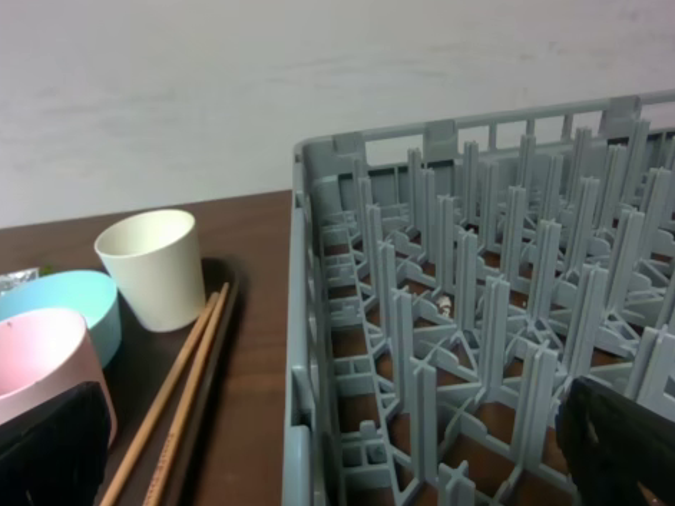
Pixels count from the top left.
Quick one: depth of the surface at 261,33?
[A] 11.5in
[B] 20.2in
[B] 20.2in

What's the camera's distance to the surface at 427,56?
[A] 4.7in
[B] 44.5in
[C] 21.1in
[D] 10.0in
[C] 21.1in

I'm wondering how far the surface at 427,56 is from the surface at 113,248.
[A] 3.8in
[B] 15.6in
[C] 7.7in
[B] 15.6in

Is the surface at 380,254 nearer to the point the photo was taken from than the surface at 252,267?
[A] No
[B] Yes
[B] Yes

What distance separates the surface at 366,86 from the camera?
[A] 12.3in
[B] 21.6in
[C] 37.8in
[B] 21.6in

Find the distance between the surface at 113,248 and the camera.
[A] 30.1in
[B] 14.4in
[C] 20.8in
[D] 9.9in
[B] 14.4in

The surface at 357,311 is how far from the camera?
[A] 8.0in
[B] 4.3in
[C] 2.4in
[D] 14.7in
[D] 14.7in

Distance from the surface at 366,86 to the surface at 261,33?
[A] 51.6in
[B] 11.2in
[C] 24.0in
[D] 5.2in
[D] 5.2in

